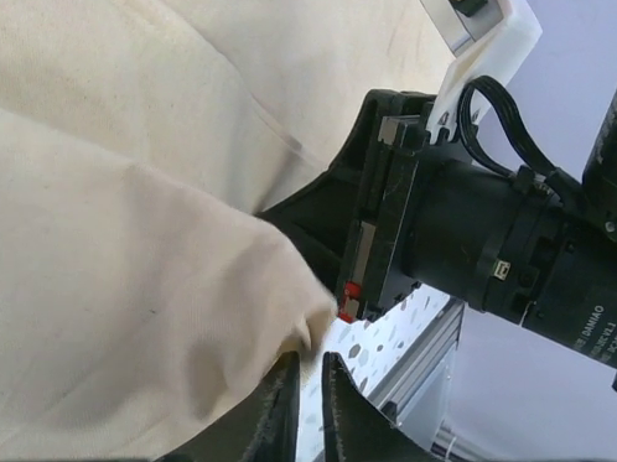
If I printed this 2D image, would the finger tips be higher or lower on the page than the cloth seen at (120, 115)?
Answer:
lower
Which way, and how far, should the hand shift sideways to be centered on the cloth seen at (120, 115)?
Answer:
0.079 m left
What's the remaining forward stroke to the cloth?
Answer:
0.097 m
